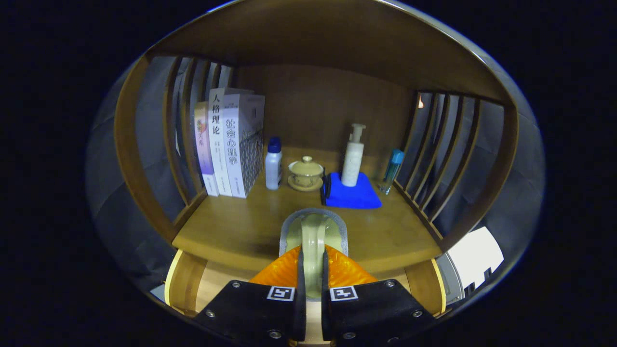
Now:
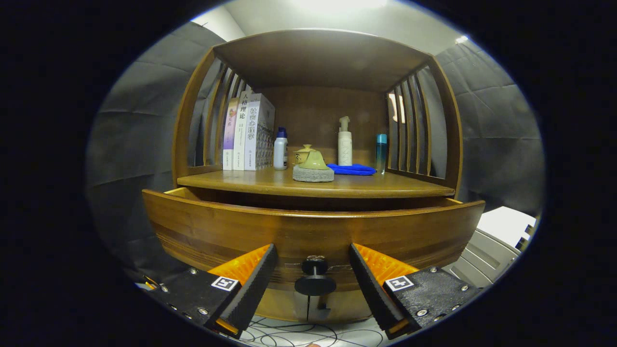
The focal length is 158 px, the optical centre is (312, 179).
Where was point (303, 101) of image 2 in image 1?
[305, 87]
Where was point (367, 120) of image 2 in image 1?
[385, 120]
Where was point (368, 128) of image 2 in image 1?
[385, 129]
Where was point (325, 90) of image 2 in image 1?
[338, 72]
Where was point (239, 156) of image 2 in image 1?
[223, 181]
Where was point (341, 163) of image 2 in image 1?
[345, 181]
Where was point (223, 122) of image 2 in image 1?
[193, 138]
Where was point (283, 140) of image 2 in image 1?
[276, 156]
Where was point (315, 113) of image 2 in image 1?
[319, 106]
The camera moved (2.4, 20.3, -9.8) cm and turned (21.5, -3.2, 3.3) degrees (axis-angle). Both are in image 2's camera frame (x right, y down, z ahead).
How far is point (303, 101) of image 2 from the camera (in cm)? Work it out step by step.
Same point in image 1: (305, 87)
Lens distortion: too large to triangulate
Depth by eye ≈ 52.3 cm
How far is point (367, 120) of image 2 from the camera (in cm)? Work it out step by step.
Same point in image 1: (385, 120)
Lens distortion: too large to triangulate
Depth by eye ≈ 53.6 cm
